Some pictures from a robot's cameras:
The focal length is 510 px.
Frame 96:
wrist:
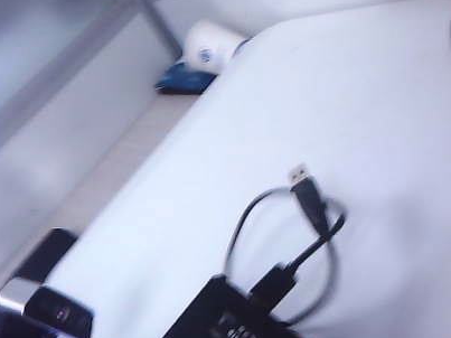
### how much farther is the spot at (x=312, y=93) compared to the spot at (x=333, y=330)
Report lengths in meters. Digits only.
0.208

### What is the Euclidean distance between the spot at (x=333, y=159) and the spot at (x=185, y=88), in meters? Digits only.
0.413

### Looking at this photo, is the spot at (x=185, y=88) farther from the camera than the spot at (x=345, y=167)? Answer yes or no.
Yes

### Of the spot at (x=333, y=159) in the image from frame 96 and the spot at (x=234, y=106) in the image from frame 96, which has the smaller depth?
spot at (x=333, y=159) in the image from frame 96

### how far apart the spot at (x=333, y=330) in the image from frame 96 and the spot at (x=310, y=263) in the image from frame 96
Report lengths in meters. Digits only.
0.058

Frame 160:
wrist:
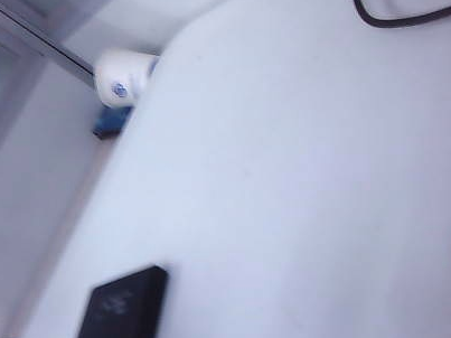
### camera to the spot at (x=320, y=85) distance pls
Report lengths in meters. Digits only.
0.308

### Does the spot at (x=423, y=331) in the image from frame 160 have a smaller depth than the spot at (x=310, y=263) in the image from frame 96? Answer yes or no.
Yes

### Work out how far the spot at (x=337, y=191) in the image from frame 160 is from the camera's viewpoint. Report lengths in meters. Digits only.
0.252

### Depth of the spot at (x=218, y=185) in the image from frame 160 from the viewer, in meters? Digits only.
0.335

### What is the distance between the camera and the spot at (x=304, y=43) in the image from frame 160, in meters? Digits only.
0.348

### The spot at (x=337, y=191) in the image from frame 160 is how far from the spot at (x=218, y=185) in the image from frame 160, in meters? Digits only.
0.102

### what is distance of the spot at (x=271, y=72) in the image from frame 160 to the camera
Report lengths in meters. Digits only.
0.361

